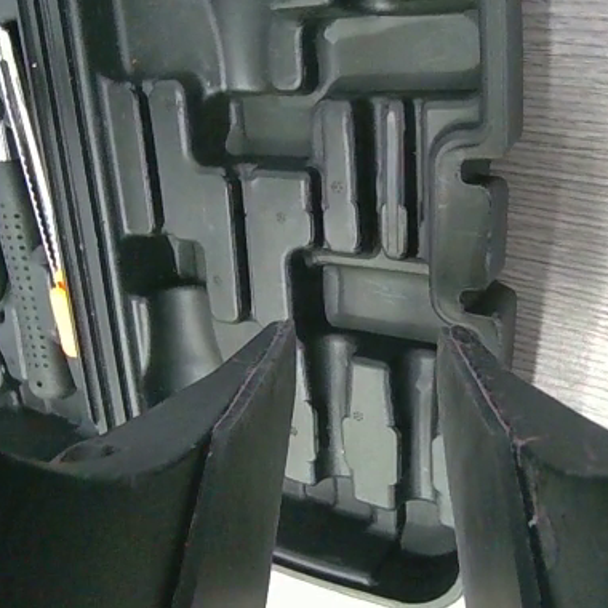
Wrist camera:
- aligned with the tool case located at (266, 61) within 0.02 m? Return JSON.
- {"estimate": false}
- How far forward is the tool case located at (266, 61), measured from the fingertips along where the gripper points? I need it in meters. Return JSON.
- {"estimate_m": 0.084}
